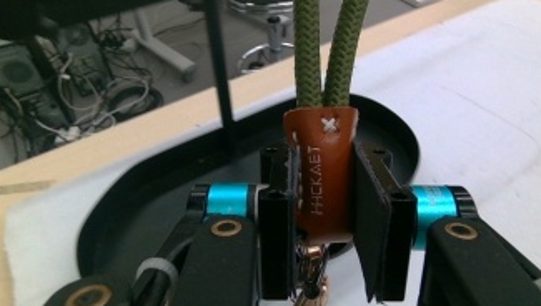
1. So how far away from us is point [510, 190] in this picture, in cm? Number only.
31.1
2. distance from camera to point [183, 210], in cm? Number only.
32.0
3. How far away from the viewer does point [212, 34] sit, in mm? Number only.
262
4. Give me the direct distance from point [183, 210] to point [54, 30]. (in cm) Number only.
17.3
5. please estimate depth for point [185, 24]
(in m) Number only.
2.103
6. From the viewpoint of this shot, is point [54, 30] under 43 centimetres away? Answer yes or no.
yes
